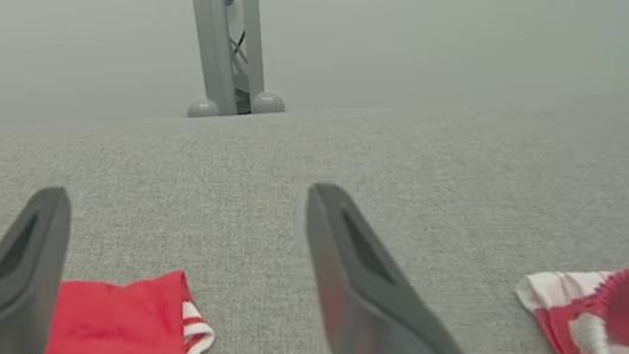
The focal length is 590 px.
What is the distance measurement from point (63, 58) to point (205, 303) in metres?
0.509

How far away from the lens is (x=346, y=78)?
2.279 feet

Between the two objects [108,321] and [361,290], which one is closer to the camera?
[361,290]

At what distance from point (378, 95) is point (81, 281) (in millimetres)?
510

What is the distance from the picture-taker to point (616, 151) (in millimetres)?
353

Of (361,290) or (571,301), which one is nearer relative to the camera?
(361,290)

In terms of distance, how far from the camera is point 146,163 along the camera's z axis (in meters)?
0.341

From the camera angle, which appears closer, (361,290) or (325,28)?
(361,290)

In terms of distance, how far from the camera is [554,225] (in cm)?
29.1

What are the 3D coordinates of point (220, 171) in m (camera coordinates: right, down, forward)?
(-0.053, -0.003, 0.330)

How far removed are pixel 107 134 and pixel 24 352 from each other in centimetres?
32.2

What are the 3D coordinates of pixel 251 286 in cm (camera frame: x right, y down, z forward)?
(-2.7, 4.6, 24.9)

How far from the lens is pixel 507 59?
692mm

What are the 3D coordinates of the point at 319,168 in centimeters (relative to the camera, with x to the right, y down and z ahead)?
(0.2, -0.5, 33.3)

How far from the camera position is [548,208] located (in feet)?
0.987

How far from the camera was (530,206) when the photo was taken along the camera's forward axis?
0.302 meters

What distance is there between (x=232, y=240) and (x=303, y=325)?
0.060 metres

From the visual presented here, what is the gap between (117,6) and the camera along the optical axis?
61.8 centimetres

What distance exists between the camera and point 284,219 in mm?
289

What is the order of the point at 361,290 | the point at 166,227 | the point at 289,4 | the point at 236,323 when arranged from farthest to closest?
1. the point at 289,4
2. the point at 166,227
3. the point at 236,323
4. the point at 361,290

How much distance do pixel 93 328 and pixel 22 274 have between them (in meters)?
0.139

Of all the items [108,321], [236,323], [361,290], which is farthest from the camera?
[236,323]

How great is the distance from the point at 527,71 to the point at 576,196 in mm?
422
